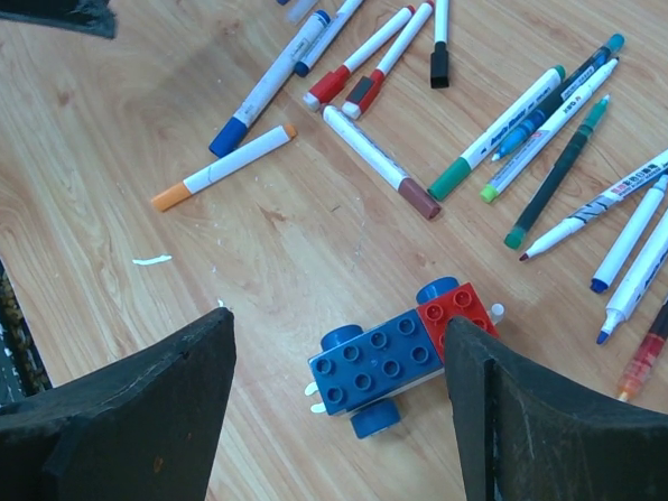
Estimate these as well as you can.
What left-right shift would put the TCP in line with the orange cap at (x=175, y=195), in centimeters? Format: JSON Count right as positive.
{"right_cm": -13}
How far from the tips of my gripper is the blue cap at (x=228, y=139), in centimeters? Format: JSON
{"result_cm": 26}
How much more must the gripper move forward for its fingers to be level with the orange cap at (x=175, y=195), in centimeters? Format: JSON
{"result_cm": 19}
